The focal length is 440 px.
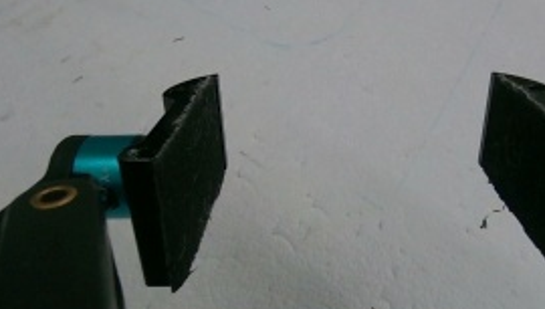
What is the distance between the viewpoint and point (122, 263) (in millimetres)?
159

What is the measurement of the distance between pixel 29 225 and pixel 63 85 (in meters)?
0.149

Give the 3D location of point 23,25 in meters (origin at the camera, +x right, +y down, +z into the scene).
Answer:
(-0.121, -0.063, 0.222)

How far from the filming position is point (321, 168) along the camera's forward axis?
0.623ft

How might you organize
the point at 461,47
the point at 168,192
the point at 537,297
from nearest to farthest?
the point at 168,192, the point at 537,297, the point at 461,47

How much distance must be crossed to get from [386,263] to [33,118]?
15.6 centimetres

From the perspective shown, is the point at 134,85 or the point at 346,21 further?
the point at 346,21

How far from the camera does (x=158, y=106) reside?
201 mm

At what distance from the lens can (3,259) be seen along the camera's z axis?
65 millimetres

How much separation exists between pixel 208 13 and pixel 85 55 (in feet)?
0.219

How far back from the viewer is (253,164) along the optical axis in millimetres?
188

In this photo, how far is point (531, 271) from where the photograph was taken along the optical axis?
0.169m

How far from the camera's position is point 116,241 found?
0.163m

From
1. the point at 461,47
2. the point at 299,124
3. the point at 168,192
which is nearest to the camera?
the point at 168,192

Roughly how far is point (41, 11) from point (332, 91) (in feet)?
0.501

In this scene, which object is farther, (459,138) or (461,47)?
(461,47)

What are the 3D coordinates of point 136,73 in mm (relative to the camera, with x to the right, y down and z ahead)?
(-63, -38, 211)

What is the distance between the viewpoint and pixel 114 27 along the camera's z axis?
0.746ft

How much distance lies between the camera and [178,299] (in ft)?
0.511

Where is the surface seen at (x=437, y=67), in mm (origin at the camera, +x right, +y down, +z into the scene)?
(91, -48, 233)

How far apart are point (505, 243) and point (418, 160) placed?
5.0cm
